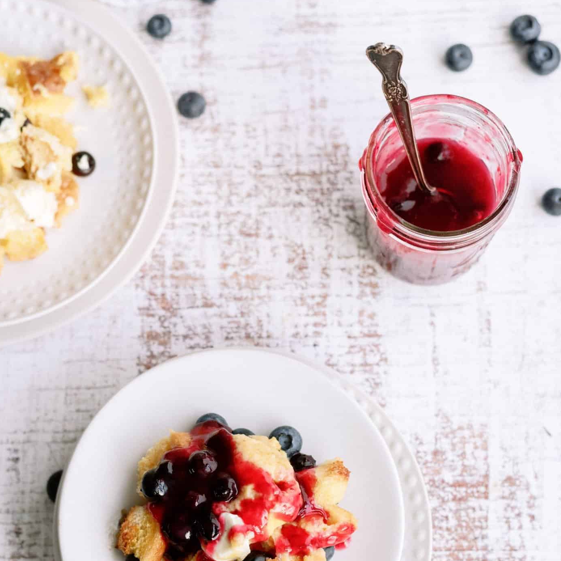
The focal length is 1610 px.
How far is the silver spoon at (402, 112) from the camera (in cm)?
71.7
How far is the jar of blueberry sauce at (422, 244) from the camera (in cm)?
74.8
